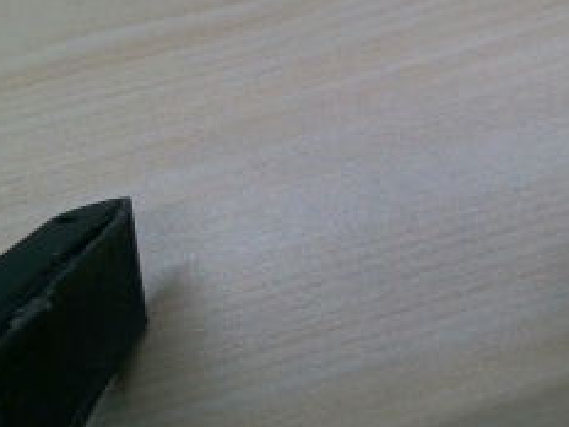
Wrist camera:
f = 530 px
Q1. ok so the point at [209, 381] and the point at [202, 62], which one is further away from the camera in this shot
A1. the point at [202, 62]

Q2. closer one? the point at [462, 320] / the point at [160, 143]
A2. the point at [462, 320]

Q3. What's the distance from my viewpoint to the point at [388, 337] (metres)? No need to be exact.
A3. 0.10 metres

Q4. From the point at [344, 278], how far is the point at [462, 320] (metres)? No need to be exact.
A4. 0.02 metres

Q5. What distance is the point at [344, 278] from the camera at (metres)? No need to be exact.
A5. 0.10 metres

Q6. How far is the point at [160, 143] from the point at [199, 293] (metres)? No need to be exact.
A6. 0.04 metres

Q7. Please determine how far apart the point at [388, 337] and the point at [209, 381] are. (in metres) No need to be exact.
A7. 0.03 metres

